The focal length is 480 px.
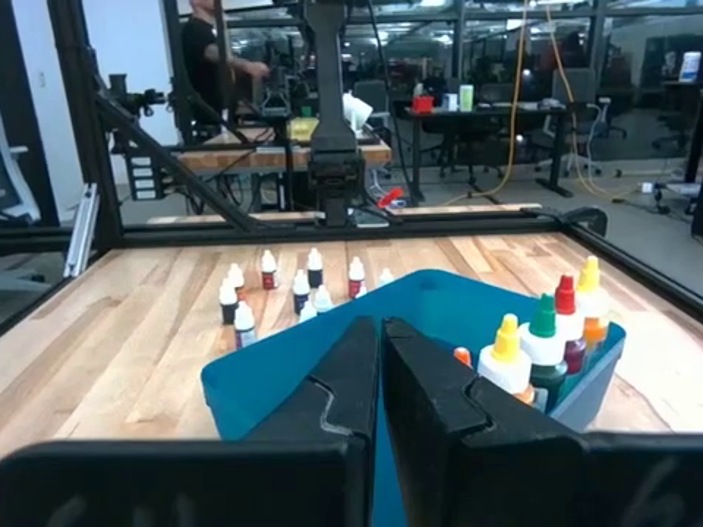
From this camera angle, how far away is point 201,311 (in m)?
0.548

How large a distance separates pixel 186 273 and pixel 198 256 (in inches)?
2.85

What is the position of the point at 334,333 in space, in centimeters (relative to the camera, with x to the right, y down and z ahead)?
(-1.4, 5.6, 38.7)

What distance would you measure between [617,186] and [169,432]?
4.715 metres

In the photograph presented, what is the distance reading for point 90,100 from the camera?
691 millimetres

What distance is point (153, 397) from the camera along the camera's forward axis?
0.391 meters

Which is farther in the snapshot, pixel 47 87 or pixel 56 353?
pixel 47 87

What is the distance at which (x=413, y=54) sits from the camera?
3505mm

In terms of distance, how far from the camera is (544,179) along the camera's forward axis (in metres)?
4.251

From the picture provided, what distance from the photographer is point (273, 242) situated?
0.777 metres

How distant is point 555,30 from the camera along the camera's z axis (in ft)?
12.166

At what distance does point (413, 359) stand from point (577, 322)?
10.13 inches

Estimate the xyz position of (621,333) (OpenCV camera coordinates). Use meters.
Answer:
(0.185, 0.048, 0.329)

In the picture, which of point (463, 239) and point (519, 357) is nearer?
point (519, 357)

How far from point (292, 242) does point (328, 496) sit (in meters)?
0.749

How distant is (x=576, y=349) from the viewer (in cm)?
29.9

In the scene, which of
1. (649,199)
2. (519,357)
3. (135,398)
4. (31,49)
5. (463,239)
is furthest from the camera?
(649,199)
